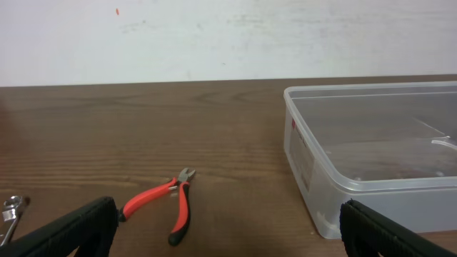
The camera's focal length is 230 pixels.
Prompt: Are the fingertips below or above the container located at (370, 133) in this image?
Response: below

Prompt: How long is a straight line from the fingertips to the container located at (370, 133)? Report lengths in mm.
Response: approx. 376 mm

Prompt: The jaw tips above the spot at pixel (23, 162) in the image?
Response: no

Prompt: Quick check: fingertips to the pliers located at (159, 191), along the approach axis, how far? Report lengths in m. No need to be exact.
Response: approx. 0.16 m

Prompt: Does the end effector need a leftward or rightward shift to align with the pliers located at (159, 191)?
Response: left

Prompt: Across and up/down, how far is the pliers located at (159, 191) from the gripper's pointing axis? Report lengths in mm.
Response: left: 89 mm; down: 128 mm

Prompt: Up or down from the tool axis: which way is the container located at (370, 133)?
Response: down

